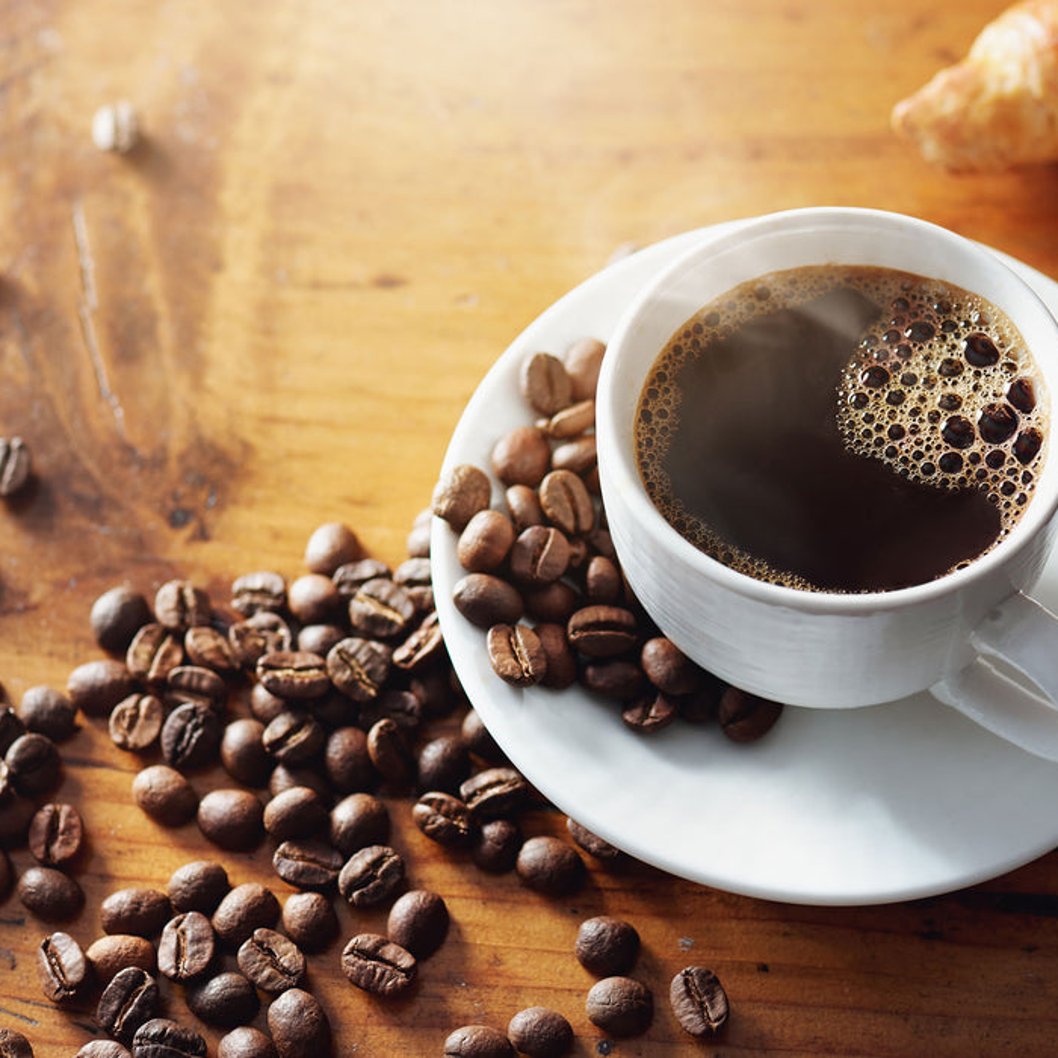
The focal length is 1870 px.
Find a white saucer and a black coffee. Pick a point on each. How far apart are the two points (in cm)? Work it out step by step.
White saucer: pixel (916, 745), depth: about 35.0 cm
Black coffee: pixel (844, 426), depth: about 35.5 cm
Difference in the image plane: about 6.1 cm
Depth difference = 35.5 - 35.0 = 0.5 cm
Straight-line distance = sqrt(difference in the image plane^2 + depth difference^2) = sqrt(6.1^2 + 0.5^2) = 6.1 cm
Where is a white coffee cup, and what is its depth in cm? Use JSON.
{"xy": [880, 627], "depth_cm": 31.3}
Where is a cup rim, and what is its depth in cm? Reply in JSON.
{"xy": [809, 597], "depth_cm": 31.0}
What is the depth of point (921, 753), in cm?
34.8
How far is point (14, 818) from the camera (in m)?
0.389
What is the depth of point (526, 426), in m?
0.377
